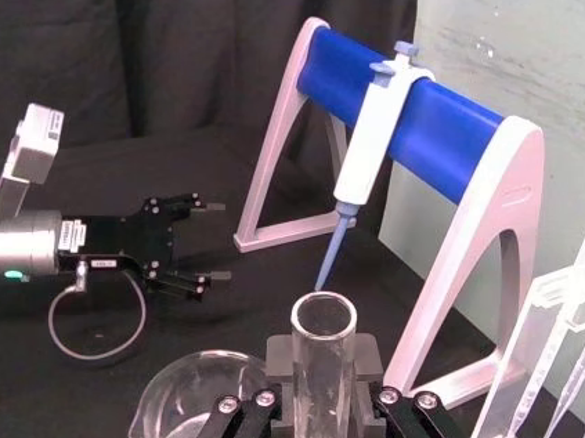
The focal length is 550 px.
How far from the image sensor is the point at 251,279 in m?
0.63

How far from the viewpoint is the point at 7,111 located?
78.2cm

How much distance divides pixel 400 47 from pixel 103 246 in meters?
0.30

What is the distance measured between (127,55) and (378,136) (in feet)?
1.76

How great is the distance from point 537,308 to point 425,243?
721mm

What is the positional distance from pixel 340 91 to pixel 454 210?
53.9 centimetres

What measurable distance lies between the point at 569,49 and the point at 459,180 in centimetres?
46.1

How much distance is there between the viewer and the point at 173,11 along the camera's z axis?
2.658 ft

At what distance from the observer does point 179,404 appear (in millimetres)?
385

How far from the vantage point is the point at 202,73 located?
890 mm

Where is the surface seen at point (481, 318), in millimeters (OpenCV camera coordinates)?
(343, 179, 1005)

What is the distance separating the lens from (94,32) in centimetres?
76.5

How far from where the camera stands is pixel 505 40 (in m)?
0.80

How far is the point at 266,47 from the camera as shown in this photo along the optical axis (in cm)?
89.5

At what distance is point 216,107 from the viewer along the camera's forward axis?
94.0 cm

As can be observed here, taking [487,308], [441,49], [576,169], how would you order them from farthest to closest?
[487,308]
[441,49]
[576,169]

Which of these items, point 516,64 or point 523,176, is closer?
point 523,176

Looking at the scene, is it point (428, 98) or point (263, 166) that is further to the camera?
point (263, 166)

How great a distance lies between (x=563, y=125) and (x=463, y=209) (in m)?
0.47

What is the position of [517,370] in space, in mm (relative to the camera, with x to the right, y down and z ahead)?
(161, 108, 399)

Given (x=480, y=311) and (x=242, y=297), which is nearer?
(x=242, y=297)

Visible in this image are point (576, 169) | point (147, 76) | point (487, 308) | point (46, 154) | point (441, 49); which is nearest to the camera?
point (46, 154)

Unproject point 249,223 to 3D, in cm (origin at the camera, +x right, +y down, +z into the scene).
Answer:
(-5.1, 0.4, 65.4)
